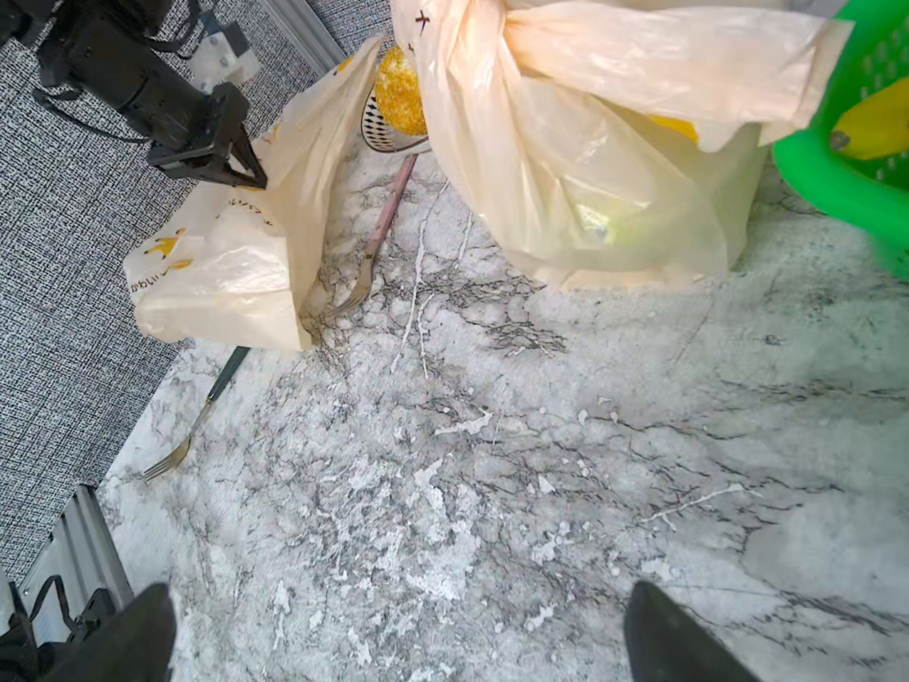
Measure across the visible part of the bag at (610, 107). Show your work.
Physical size ≈ 15.1 cm
Edges: (424, 107), (816, 107)
Size in pixels = 816 − 424 = 392 px
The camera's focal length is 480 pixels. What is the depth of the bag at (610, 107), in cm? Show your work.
Depth = focal length × physical size / size in pixels = 480 × 15.1 / 392 = 18.5 cm
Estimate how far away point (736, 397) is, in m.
0.262
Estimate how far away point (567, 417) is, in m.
0.314
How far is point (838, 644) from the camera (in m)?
0.200
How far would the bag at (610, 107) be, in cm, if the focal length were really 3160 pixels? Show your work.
Depth = focal length × physical size / size in pixels = 3160 × 15.1 / 392 = 121.7 cm
